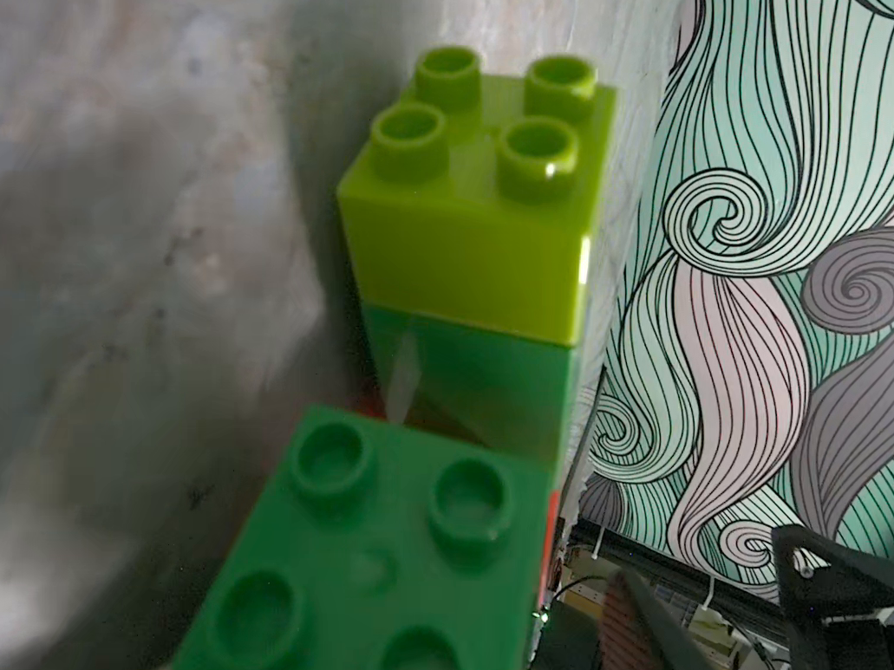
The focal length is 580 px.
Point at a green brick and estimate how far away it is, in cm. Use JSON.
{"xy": [470, 190], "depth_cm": 7.4}
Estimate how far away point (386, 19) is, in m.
0.09
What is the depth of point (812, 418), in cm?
69.2
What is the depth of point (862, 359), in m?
0.64
